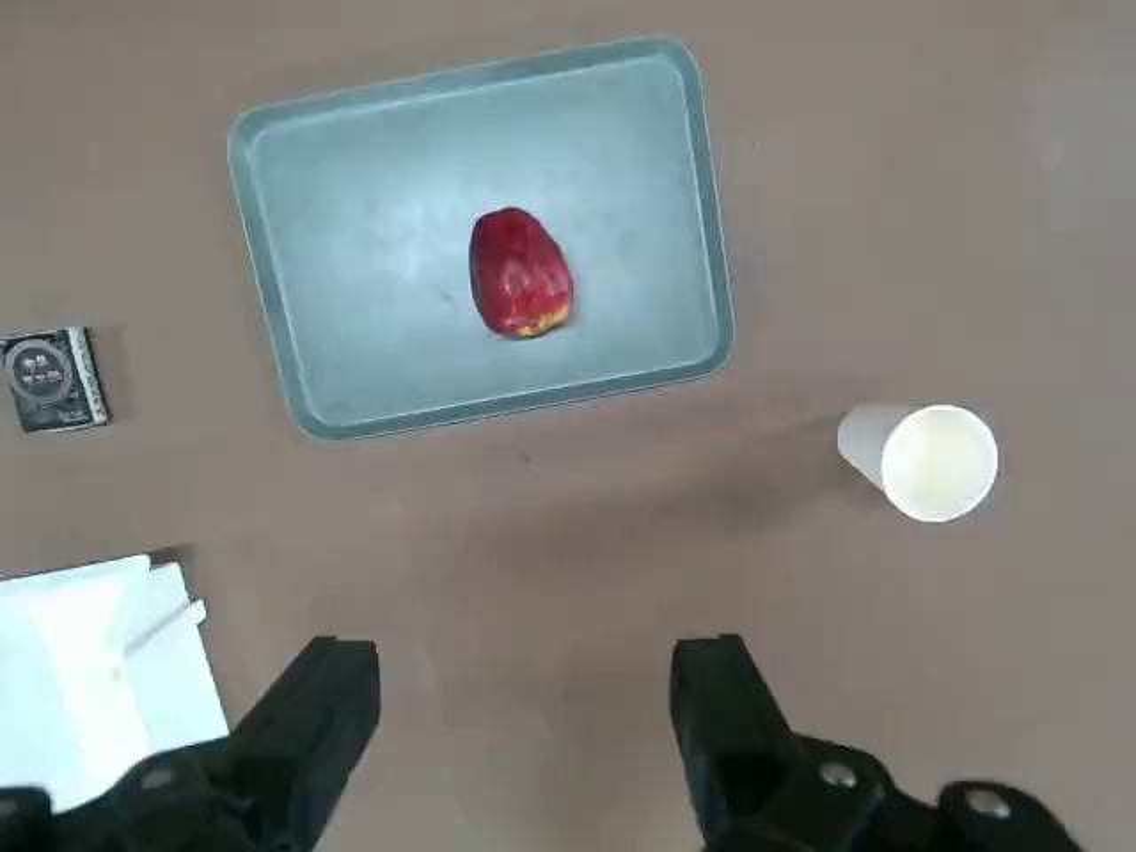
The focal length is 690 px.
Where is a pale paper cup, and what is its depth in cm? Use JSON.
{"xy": [923, 462], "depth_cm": 44.8}
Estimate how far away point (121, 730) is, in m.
0.58
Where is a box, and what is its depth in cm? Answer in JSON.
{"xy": [89, 675], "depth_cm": 56.2}
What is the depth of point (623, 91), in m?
0.50
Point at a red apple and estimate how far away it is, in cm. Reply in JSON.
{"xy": [519, 274], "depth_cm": 45.8}
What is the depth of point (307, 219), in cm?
51.5
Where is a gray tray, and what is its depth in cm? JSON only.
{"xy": [357, 213], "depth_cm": 51.5}
